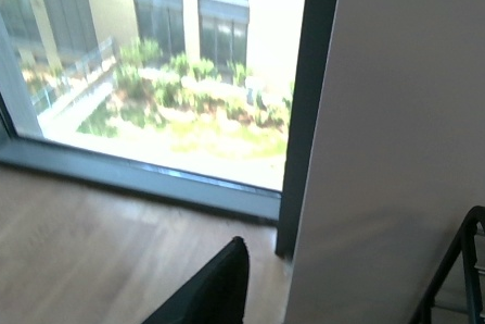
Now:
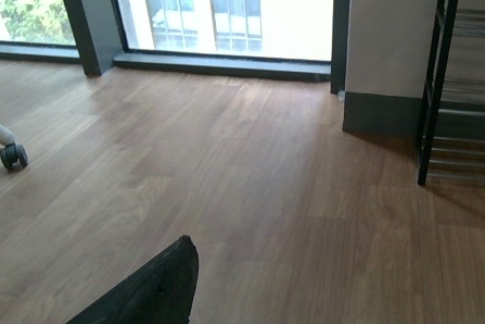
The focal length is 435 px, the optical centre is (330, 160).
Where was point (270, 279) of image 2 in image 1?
hidden
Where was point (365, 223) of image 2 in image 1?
hidden
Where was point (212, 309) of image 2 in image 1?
out of view
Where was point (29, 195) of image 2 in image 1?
out of view
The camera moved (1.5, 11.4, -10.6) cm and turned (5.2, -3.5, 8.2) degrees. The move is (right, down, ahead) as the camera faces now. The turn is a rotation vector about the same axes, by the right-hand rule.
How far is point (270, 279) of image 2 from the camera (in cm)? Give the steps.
In image 1: hidden, so can't triangulate
Depth by eye ≈ 72.6 cm
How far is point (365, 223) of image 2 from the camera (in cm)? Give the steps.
In image 1: hidden, so can't triangulate
Depth by eye ≈ 84.5 cm
